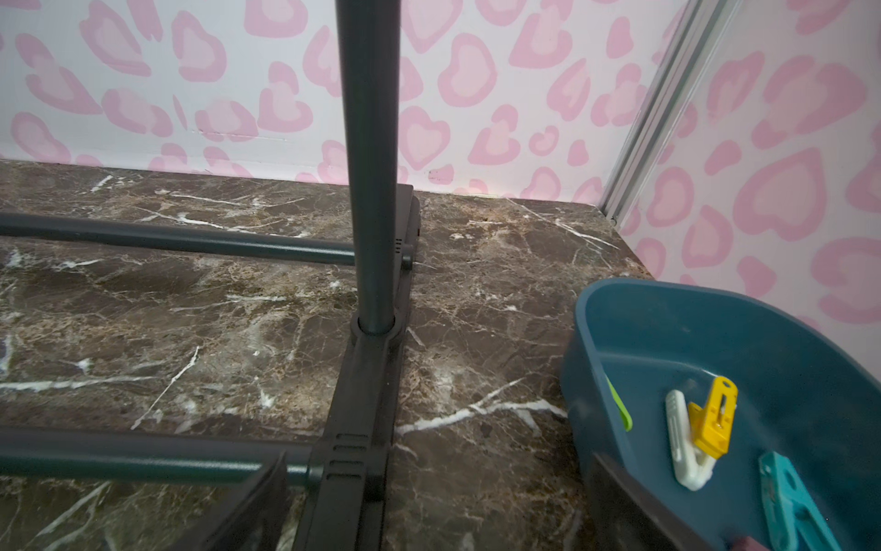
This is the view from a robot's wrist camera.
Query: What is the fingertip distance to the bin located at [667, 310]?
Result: around 21.0 centimetres
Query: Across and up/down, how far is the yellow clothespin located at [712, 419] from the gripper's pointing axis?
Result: 16.3 centimetres right, then 6.5 centimetres down
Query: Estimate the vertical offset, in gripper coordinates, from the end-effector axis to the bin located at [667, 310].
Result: 3.1 centimetres down
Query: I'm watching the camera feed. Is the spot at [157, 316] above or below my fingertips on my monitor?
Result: above
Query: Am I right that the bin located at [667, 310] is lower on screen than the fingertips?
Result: nope
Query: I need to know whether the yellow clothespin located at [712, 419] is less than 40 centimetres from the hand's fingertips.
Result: yep
